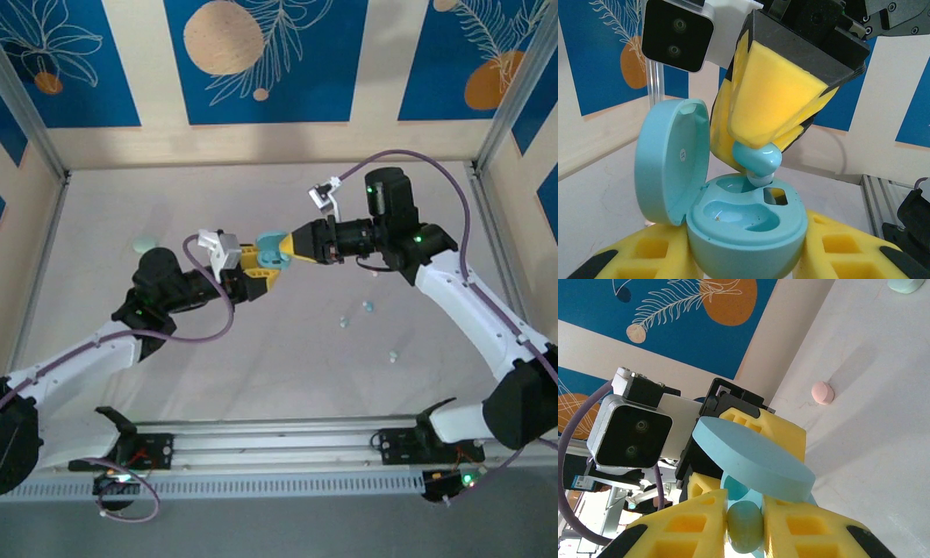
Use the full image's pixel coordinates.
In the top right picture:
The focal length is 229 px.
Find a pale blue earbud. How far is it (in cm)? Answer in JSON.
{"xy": [756, 163], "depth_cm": 8.5}
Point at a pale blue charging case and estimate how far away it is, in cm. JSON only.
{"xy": [744, 232], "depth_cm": 6.2}
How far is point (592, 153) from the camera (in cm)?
63.3
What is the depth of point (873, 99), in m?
0.612
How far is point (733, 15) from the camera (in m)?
0.151
